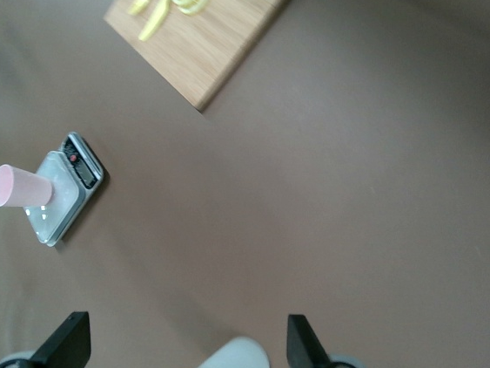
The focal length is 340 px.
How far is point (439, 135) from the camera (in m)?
0.370
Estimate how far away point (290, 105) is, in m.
0.467
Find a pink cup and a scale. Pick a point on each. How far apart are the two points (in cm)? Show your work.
Pink cup: at (16, 187), depth ≈ 58.9 cm
Scale: at (73, 168), depth ≈ 65.9 cm
Offset in the image plane ≈ 8.2 cm
Depth offset = 65.9 − 58.9 = 7.0 cm
Straight-line distance = √(offset in the image plane² + depth offset²) = √(8.2² + 7.0²) = 10.8 cm
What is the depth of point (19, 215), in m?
0.776
